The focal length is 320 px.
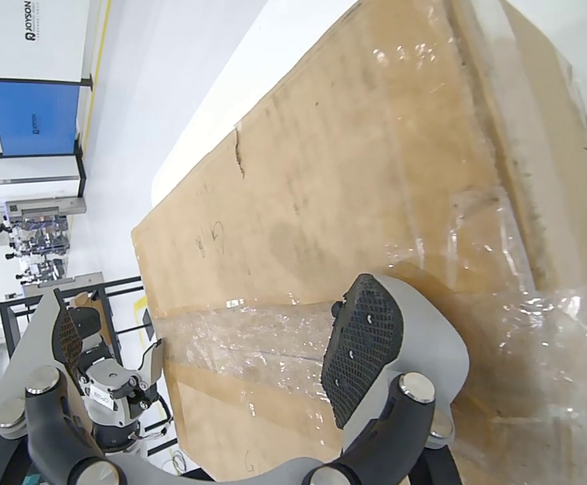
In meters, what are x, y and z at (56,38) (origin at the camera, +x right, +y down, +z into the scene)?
(-2.141, -1.890, 2.549)

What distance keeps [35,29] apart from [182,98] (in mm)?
1997

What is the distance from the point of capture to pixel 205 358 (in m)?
0.243

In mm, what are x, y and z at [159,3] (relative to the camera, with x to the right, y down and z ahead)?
(-799, -1450, 1816)

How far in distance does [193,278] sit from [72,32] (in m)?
3.618

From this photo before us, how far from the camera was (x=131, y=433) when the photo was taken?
31.3cm

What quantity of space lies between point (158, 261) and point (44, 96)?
409.0cm

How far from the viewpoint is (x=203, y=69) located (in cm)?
157.2

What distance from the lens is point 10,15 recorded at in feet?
7.119

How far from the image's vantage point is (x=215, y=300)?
0.720ft

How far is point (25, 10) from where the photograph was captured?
2.207m

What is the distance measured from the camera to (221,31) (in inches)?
56.18

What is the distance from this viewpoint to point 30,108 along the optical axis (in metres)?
3.053

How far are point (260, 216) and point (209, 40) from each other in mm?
1681

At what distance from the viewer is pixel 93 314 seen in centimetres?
32.7

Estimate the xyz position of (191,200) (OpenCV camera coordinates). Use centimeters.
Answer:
(-7.4, -3.0, 21.8)

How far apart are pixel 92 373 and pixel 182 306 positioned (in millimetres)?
156
